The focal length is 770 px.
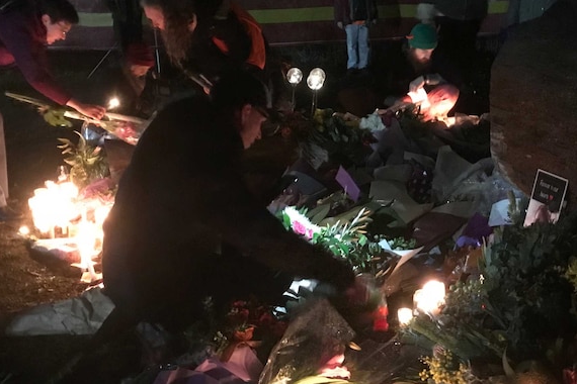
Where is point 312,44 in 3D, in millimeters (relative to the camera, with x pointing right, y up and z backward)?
(386, 2372, -12435)

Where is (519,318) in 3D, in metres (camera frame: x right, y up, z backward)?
(0.84, -0.46, -2.75)

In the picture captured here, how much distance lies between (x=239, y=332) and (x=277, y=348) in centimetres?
39

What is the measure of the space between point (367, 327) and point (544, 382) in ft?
3.96

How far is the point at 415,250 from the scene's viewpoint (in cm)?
430

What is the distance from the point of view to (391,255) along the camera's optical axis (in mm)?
4320

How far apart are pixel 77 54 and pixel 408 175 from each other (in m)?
8.98

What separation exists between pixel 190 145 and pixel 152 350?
1.05 metres

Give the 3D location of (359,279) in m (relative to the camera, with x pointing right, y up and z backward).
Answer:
(0.35, -0.42, -3.70)

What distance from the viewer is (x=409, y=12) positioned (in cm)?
1230

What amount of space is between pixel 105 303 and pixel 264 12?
884cm

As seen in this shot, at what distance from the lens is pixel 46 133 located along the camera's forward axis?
28.7 ft

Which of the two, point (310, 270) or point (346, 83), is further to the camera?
point (346, 83)

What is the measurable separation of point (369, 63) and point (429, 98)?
424 centimetres

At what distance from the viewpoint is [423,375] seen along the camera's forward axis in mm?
2971

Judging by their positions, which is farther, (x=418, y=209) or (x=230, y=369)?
(x=418, y=209)

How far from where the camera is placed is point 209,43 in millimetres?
5165

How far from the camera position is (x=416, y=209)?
15.5ft

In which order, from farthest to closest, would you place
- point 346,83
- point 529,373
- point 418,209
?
point 346,83, point 418,209, point 529,373

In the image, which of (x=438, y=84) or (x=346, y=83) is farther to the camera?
(x=346, y=83)

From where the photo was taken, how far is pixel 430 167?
17.3 ft

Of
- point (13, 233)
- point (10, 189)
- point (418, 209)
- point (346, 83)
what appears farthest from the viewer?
point (346, 83)

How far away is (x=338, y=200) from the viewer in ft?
15.9
